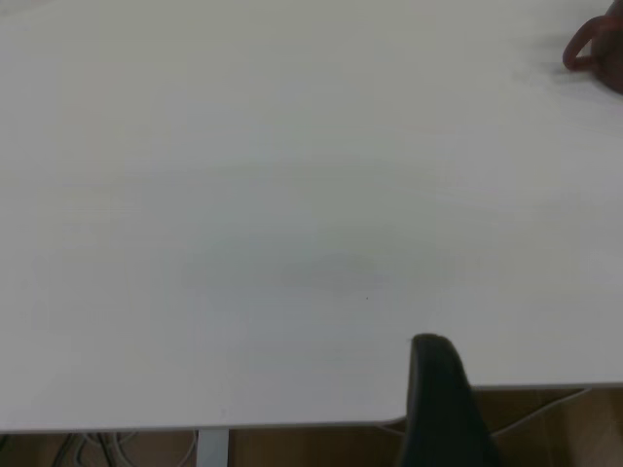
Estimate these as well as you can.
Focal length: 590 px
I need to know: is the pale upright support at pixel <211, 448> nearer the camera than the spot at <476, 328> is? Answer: Nope.
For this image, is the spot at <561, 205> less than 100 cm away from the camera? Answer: Yep.
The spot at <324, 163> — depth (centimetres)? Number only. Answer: 55.9
